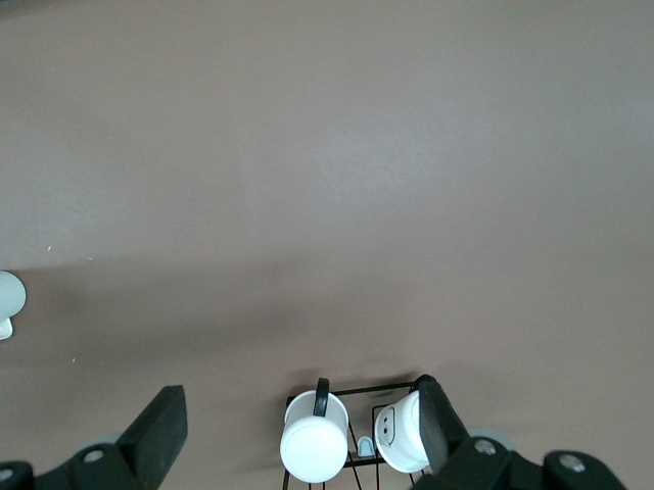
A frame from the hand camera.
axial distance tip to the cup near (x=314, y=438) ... 313 mm
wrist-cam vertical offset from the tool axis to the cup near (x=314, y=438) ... Down by 222 mm
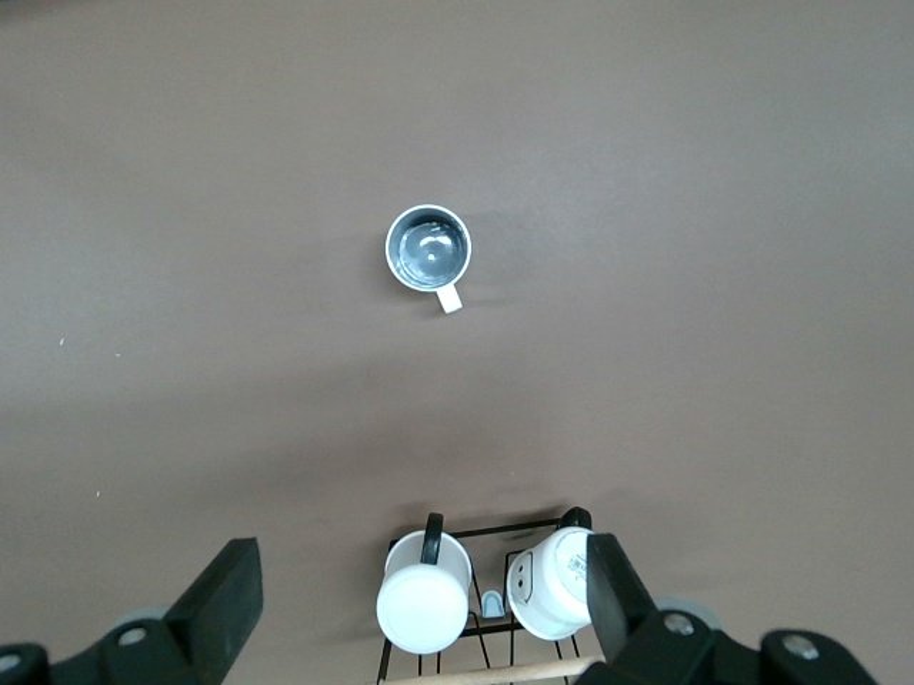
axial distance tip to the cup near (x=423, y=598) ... 329 mm
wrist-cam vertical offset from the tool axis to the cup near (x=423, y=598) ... Down by 218 mm
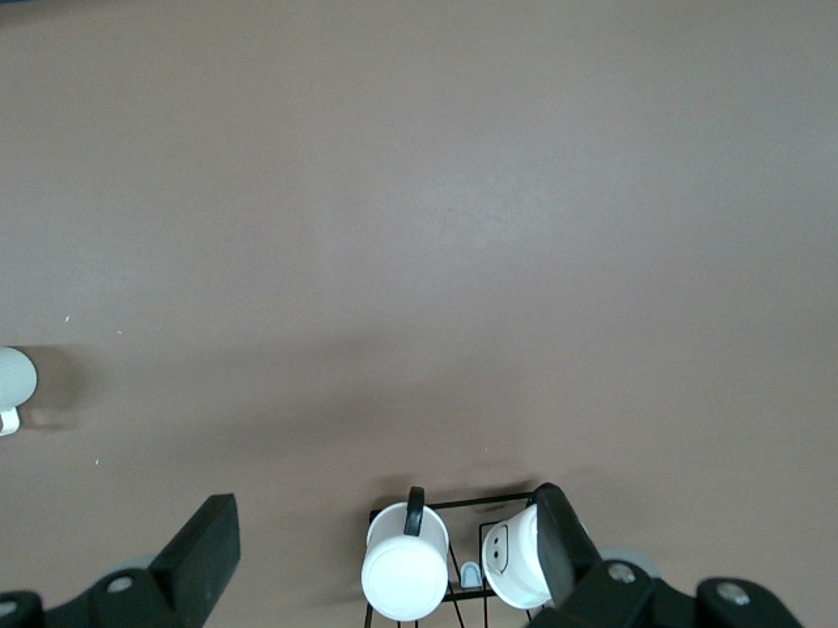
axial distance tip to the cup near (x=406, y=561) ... 313 mm
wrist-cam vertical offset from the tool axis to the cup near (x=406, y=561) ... Down by 222 mm
